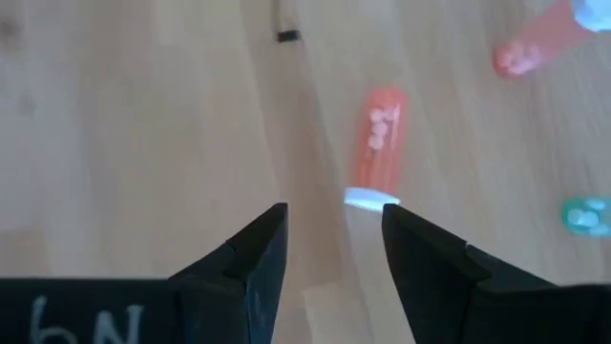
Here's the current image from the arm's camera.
Left or right of the claw is the pink-red bottle at <379, 134>?
A) right
B) left
-> A
Up or down in the image to point at the pink-red bottle at <379, 134>?
A) down
B) up
-> B
